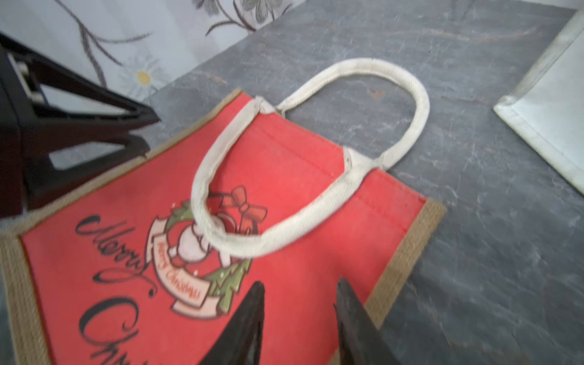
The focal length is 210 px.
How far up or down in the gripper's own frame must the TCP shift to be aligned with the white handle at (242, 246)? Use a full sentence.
The up/down offset of the white handle at (242, 246) from the tool axis, in the tool frame, is 2.6cm down.
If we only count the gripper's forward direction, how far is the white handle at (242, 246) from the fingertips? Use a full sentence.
Projected onto the approach axis, the distance from the fingertips to the white handle at (242, 246) comes to 5.6cm.
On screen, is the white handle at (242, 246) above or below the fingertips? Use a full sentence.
The white handle at (242, 246) appears above the fingertips in the camera image.
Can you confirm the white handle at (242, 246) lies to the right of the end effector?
Nope.
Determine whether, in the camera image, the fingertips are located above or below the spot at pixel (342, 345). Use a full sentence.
In the camera image, the fingertips are above the spot at pixel (342, 345).
